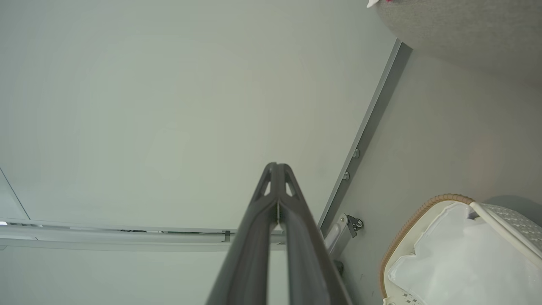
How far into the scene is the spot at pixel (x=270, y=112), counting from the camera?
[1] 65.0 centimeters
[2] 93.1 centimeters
[1] 65.0 centimeters
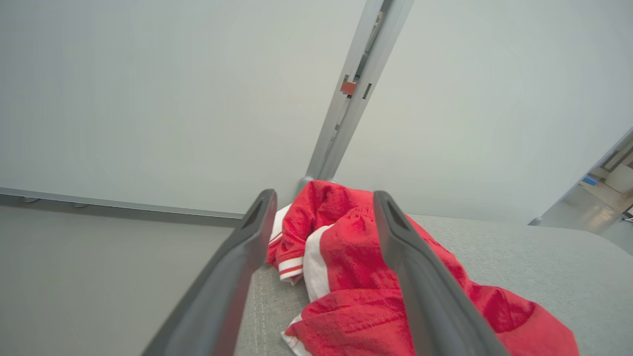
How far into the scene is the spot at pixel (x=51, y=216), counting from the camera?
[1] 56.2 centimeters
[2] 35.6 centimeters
[1] 56.2 centimeters
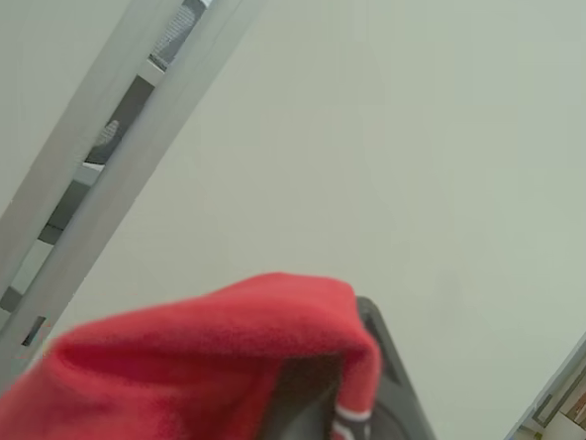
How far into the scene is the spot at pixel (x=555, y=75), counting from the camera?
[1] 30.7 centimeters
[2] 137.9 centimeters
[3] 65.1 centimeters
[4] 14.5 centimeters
[3] 65.1 centimeters
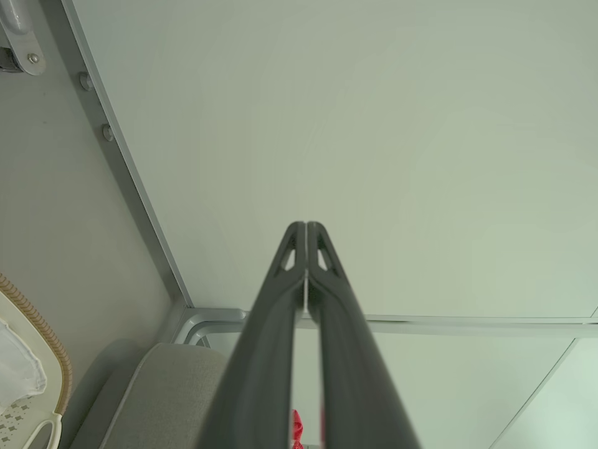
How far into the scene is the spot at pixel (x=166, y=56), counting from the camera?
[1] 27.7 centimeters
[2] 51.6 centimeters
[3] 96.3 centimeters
[2] 51.6 centimeters
